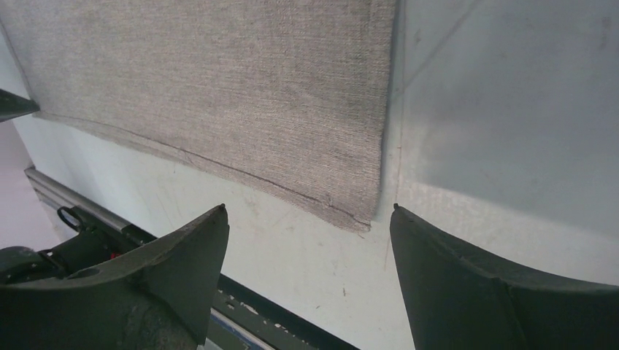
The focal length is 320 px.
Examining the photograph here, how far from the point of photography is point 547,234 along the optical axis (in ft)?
0.452

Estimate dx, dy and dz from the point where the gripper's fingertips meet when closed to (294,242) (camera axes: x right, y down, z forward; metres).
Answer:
(-0.012, 0.034, 0.091)

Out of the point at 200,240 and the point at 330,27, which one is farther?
the point at 330,27

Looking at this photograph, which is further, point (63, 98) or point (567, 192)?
point (63, 98)

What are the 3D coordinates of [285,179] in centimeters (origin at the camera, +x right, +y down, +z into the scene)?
(-1.9, 0.3, 21.7)

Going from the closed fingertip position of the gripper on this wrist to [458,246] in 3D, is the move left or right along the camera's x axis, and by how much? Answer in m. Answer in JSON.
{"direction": "right", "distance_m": 0.046}

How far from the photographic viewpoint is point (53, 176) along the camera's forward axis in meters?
0.537

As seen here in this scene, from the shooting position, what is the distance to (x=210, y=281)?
0.401ft

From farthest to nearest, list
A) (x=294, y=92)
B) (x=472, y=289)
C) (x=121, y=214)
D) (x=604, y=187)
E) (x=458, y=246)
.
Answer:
1. (x=121, y=214)
2. (x=294, y=92)
3. (x=604, y=187)
4. (x=458, y=246)
5. (x=472, y=289)

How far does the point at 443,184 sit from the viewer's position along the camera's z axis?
0.509 ft

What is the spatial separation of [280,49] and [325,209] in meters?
0.102

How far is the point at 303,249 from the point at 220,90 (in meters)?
0.130

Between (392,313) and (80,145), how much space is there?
0.429m

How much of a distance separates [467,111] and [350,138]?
2.40 inches

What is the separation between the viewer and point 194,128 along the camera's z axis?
0.251m

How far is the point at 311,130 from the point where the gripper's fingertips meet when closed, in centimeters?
5.8

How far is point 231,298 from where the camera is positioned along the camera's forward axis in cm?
34.0

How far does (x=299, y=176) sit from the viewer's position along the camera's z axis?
208mm

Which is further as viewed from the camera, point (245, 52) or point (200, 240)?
point (245, 52)

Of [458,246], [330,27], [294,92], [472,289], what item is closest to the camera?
[472,289]

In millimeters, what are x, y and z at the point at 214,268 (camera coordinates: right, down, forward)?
(-39, 38, 126)

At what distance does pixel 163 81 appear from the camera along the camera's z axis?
0.249 meters

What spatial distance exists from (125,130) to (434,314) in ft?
1.076

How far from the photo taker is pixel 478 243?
6.22 inches

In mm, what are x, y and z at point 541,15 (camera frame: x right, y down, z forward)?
(81, -56, 110)

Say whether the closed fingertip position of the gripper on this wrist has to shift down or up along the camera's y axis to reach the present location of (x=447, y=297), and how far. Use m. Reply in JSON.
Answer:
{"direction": "down", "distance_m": 0.018}

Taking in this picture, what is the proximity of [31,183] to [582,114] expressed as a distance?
865 millimetres
